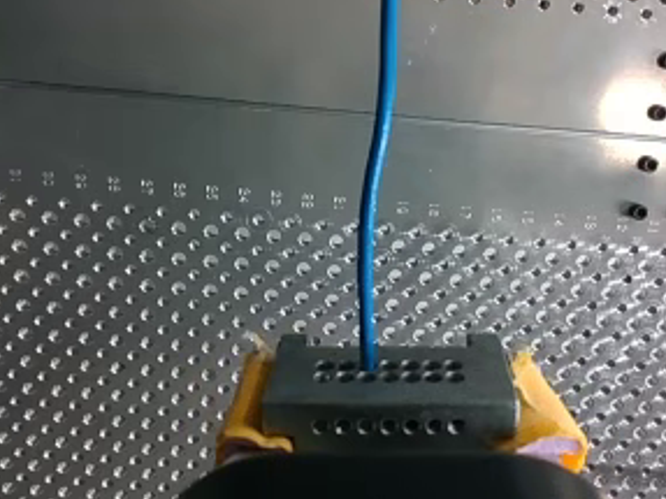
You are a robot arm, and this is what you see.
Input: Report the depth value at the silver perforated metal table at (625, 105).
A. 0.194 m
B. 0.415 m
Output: B.
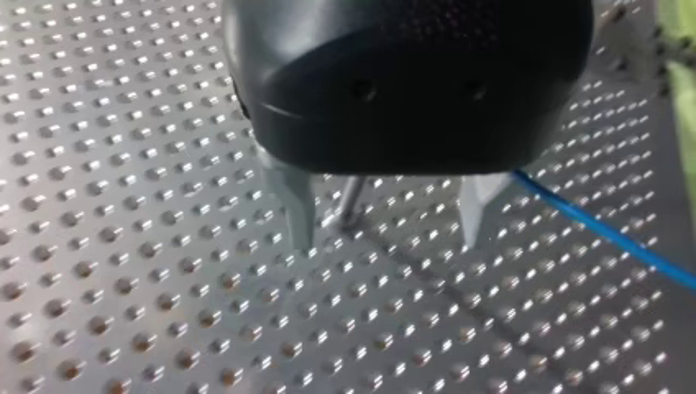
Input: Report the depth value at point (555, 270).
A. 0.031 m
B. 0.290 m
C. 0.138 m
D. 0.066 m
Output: B.
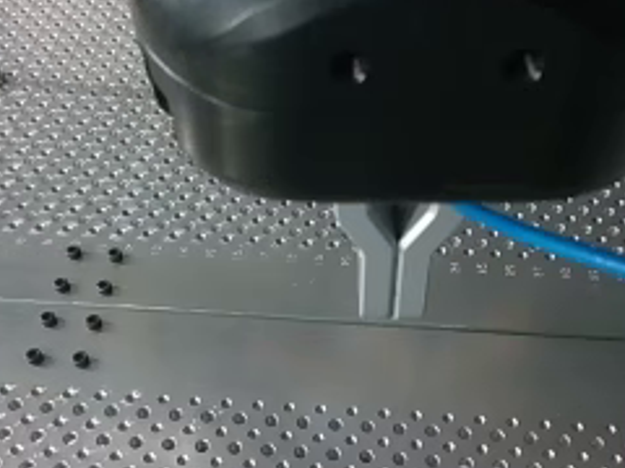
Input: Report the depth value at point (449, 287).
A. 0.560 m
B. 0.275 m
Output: A.
